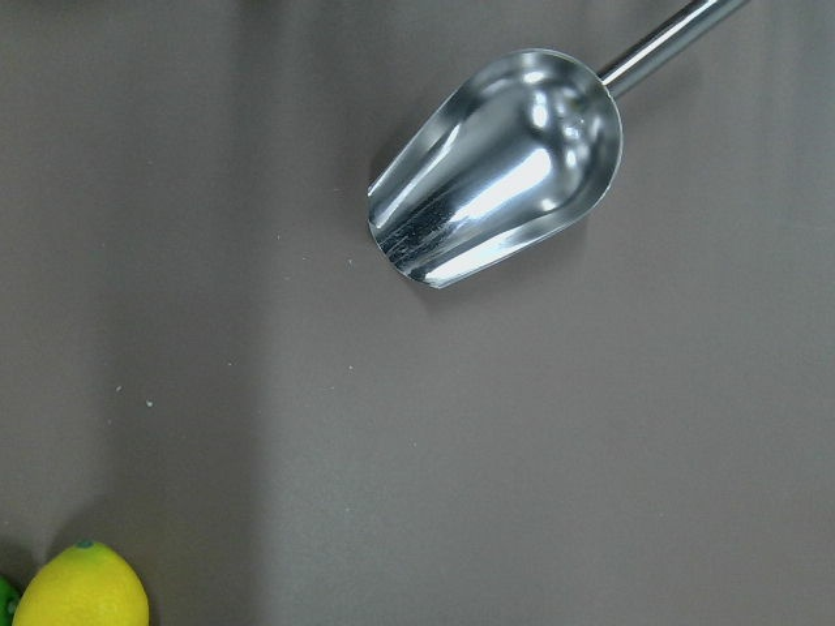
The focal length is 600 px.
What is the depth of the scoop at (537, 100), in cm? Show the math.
Actual size ≈ 8.8 cm
Edges: (497, 60), (613, 176)
Size in pixels = √((613 - 497)² + (176 - 60)²) = 164 px
Distance = focal length × actual size / size in pixels = 600 × 8.8 / 164 = 32.2 cm
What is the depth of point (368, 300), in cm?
36.0
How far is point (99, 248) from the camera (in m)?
0.345
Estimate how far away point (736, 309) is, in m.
0.380
